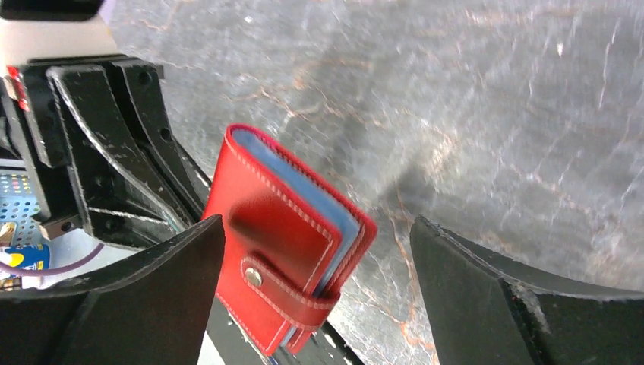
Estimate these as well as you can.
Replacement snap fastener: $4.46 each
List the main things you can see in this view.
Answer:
I can see a small red wallet-like holder with a snap strap, black gripper fingers, a black mechanical part, a purple cable and a grey marbled surface.
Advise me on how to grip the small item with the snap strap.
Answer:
Pinch it gently by its sides.
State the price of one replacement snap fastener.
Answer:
$4.46 each
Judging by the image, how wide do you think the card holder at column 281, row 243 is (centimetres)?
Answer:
7.7 cm
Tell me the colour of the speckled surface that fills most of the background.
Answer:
The speckled surface is grey.
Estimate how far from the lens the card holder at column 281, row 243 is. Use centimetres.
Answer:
14.0 cm
